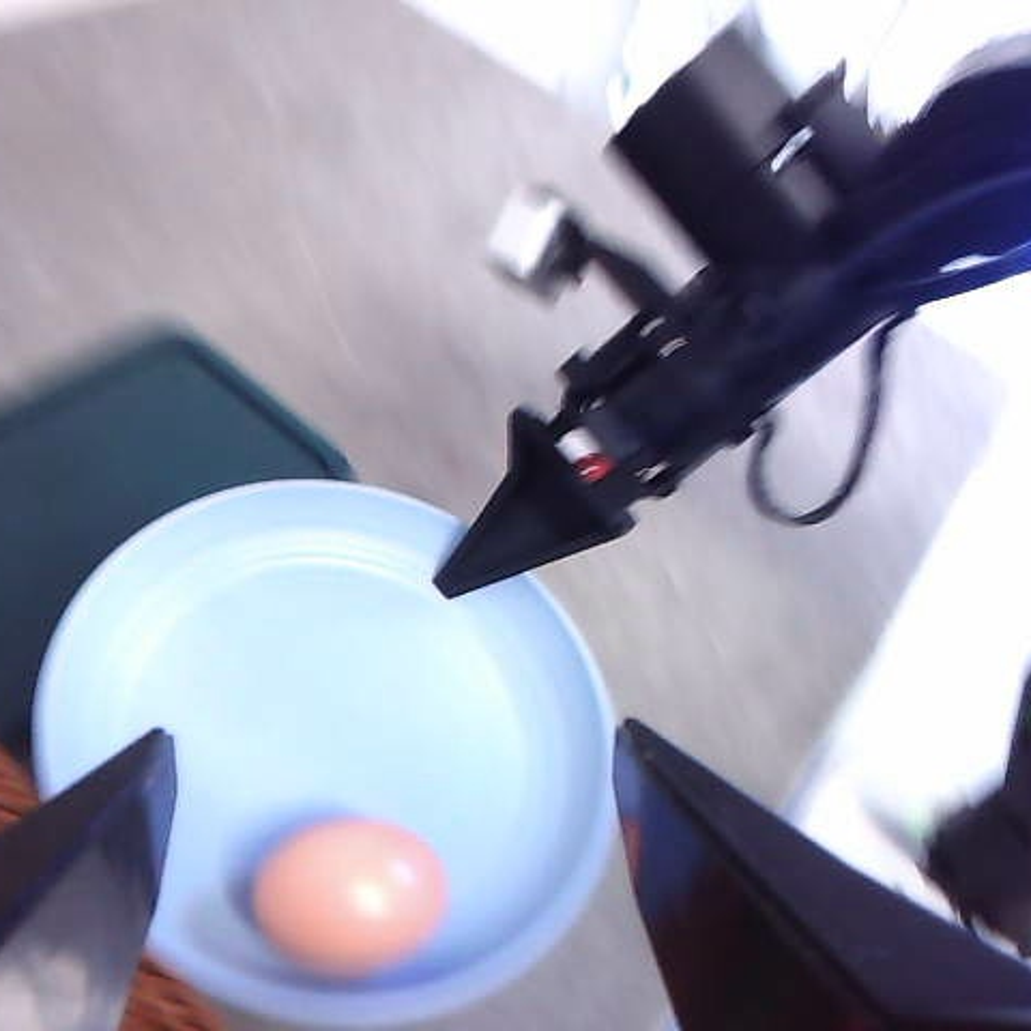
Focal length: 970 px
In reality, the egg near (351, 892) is 63 mm wide.
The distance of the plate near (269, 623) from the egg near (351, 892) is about 113 mm.
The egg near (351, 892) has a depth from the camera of 307 mm.
